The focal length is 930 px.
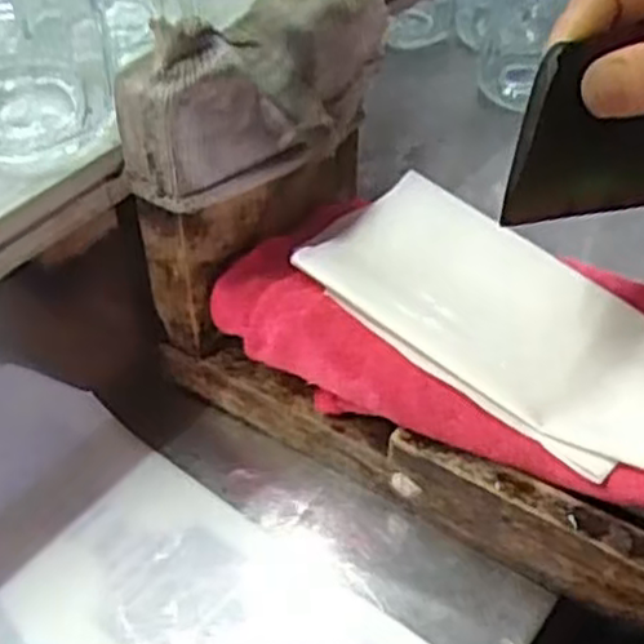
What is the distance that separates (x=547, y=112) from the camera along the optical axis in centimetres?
30.8

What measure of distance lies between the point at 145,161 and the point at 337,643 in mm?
181

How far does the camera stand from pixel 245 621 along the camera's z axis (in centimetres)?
32.8

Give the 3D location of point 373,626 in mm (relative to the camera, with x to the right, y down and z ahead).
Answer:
(18, 108, 324)

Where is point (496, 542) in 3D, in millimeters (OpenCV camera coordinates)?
(64, 81, 340)

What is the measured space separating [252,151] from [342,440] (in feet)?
0.384

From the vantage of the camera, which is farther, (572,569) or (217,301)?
(217,301)

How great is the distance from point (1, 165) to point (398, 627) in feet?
0.692

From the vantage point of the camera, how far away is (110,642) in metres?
0.323

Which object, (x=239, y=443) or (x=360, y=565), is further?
(x=239, y=443)

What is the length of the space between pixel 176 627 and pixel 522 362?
6.33 inches

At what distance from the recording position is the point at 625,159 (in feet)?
1.111

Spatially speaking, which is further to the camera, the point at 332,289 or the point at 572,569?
the point at 332,289

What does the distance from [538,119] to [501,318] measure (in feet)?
0.300

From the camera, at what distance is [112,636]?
0.324 metres

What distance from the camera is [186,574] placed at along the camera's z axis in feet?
1.122

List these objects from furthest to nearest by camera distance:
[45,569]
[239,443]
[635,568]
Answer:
[239,443], [45,569], [635,568]

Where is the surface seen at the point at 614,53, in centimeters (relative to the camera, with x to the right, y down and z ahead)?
(9.5, -8.7, 30.9)

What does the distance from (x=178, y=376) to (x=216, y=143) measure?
0.110 m

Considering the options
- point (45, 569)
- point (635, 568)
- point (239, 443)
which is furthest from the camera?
point (239, 443)

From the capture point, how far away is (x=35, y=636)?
1.056ft

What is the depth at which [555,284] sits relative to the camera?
0.386m

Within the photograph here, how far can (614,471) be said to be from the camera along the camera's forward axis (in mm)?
313
